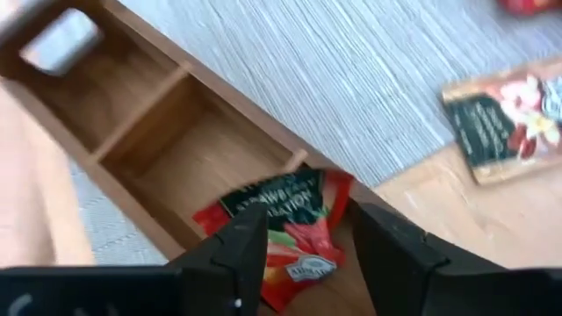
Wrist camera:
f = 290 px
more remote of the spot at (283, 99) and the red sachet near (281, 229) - the spot at (283, 99)
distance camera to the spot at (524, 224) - 15.6 cm
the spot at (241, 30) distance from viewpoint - 21.0 cm
